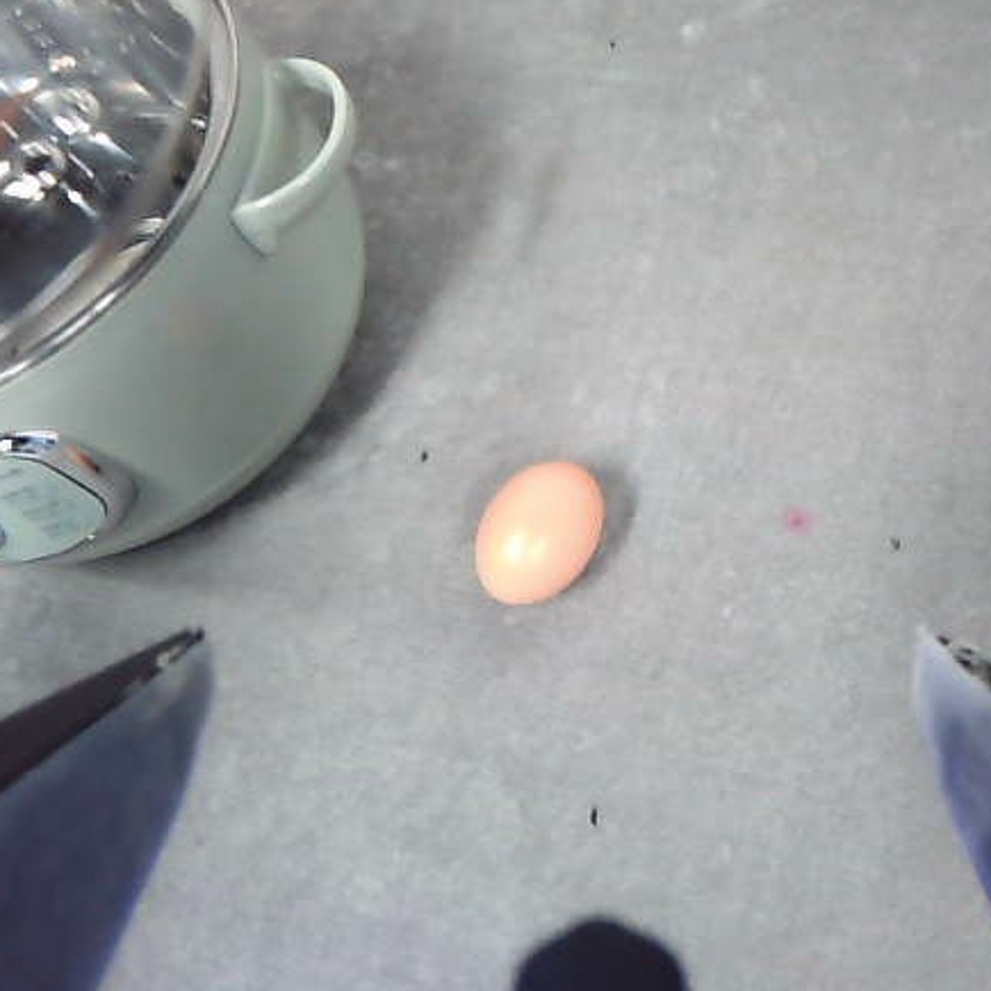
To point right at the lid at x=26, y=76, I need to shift 23.2 centimeters left and 6.5 centimeters up.
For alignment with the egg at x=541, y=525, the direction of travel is left.
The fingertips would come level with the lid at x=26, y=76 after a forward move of 35.1 centimeters.
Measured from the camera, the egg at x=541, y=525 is 37.4 centimeters away.
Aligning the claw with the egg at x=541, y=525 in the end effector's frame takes 1.7 centimeters left and 8.6 centimeters down.
